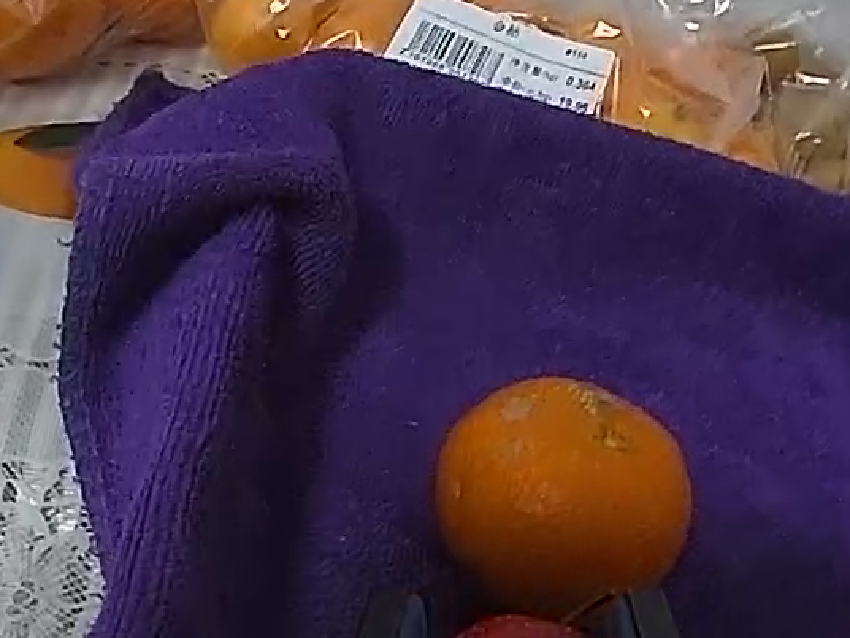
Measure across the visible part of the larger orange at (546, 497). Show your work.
True span ~ 4.0 cm
Opposite edges: (442, 536), (679, 449)
Span in pixels = sqrt((679 - 442)**2 + (536 - 449)**2) = 252 px
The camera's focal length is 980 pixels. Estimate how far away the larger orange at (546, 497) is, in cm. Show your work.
Depth = focal length * true span / span in pixels = 980 * 4.0 / 252 = 15.6 cm
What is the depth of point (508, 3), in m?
0.255
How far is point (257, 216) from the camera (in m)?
0.157
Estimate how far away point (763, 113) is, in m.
0.272
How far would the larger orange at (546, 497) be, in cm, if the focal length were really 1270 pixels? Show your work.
Depth = focal length * true span / span in pixels = 1270 * 4.0 / 252 = 20.2 cm
